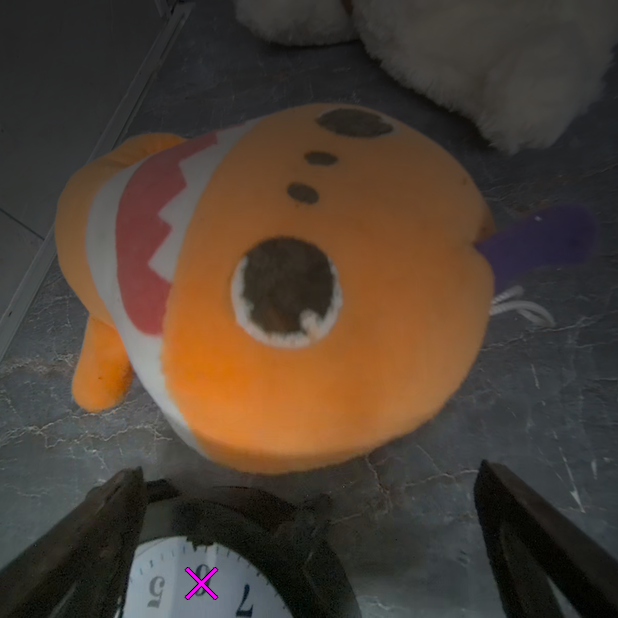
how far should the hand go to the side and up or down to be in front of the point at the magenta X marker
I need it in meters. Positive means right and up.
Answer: (-0.032, -0.028)
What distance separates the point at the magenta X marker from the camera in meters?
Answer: 0.101
